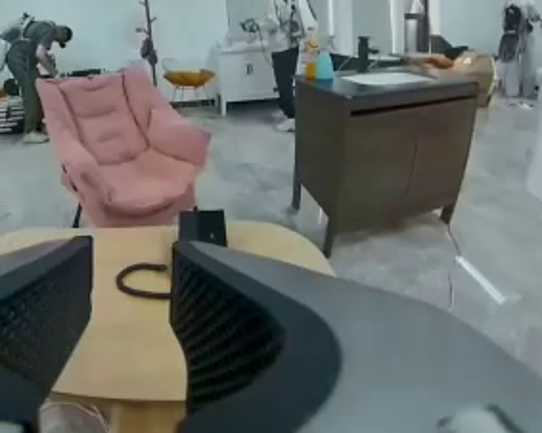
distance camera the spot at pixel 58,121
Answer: 97.5cm
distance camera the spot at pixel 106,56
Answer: 270.4cm
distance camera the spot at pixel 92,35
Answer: 249.8cm
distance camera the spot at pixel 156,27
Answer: 273.3cm
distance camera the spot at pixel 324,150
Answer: 131.8cm
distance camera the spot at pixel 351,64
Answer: 309.6cm
